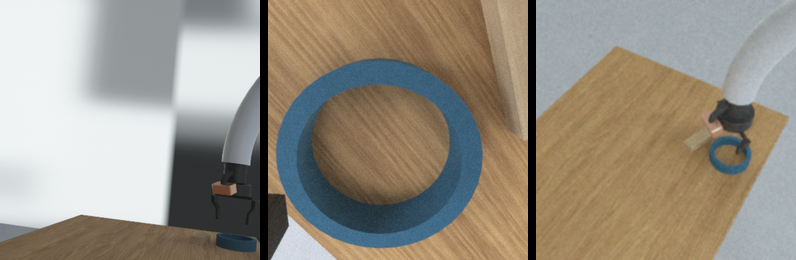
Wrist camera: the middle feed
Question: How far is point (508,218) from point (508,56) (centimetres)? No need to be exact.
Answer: Estimated: 10 cm.

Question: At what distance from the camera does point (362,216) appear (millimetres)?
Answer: That's 136 mm.

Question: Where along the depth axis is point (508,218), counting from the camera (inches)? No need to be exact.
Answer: It's 6 in away.

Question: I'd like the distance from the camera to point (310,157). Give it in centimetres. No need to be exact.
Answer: I'd estimate 13 cm.

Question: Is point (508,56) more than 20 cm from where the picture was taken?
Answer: no

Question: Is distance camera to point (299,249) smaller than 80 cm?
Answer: no

